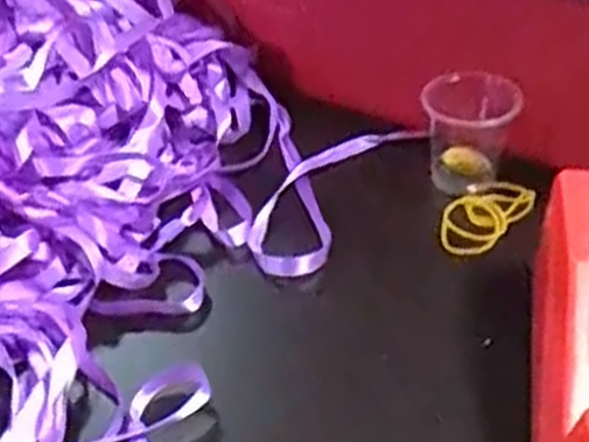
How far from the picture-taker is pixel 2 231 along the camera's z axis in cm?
46.7

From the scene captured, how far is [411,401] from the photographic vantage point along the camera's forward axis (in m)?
0.55

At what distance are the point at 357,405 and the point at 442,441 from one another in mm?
58

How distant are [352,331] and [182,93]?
17.7 centimetres

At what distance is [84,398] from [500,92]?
280mm

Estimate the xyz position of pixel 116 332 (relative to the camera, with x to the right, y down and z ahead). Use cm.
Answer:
(-8.8, 5.5, 45.2)

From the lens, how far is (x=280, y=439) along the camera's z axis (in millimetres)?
537

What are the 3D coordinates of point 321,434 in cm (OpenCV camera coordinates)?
(1.6, 12.5, 54.2)

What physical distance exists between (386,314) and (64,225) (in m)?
0.18

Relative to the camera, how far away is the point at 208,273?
47.5 cm

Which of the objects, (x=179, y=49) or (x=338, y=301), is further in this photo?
(x=179, y=49)

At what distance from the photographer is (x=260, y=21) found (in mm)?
626

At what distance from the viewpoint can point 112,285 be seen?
18.37 inches

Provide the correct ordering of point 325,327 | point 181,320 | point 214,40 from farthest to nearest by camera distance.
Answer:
1. point 214,40
2. point 325,327
3. point 181,320

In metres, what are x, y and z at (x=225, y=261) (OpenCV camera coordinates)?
(-0.036, 0.021, 0.485)

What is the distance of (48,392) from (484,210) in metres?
0.26

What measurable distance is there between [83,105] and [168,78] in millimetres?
68

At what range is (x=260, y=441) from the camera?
535 mm

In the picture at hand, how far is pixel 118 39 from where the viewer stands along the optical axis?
21.23 inches

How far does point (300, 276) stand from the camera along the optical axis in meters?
0.48

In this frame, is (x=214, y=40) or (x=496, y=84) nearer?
(x=496, y=84)

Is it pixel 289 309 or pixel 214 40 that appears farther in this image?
pixel 214 40

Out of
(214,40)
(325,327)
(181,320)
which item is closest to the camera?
(181,320)
